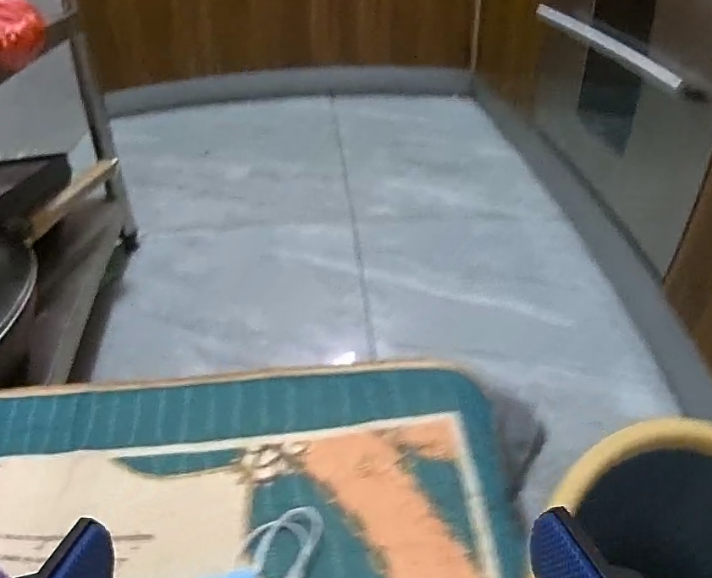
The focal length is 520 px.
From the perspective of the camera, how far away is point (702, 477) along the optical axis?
0.31 metres

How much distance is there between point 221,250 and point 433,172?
0.51m

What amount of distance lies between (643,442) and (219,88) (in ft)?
4.96

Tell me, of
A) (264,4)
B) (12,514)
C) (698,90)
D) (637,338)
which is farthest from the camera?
(264,4)

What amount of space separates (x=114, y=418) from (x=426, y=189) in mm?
859

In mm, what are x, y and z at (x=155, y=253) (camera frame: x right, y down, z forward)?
(-361, -73, 902)

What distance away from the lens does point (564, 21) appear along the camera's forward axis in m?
0.82

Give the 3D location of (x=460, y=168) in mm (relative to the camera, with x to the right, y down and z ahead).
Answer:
(238, -279, 1164)

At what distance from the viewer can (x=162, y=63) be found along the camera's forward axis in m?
1.41

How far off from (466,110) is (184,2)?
2.879 ft

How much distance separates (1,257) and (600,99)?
3.104ft

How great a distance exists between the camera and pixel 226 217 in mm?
990

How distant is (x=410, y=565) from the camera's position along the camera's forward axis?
0.27 m

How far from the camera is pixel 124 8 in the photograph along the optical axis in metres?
1.27

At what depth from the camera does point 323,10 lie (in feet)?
4.46

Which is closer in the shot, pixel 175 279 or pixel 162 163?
pixel 175 279

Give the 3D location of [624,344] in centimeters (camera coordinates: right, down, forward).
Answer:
(42.2, 7.2, 74.1)

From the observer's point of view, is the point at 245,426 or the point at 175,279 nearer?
the point at 245,426

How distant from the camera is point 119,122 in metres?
1.48

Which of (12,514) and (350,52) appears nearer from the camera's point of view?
(12,514)

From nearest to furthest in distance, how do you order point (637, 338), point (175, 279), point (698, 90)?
point (698, 90) < point (637, 338) < point (175, 279)

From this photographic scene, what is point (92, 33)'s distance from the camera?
1.30 meters

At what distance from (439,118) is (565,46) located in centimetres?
53.8
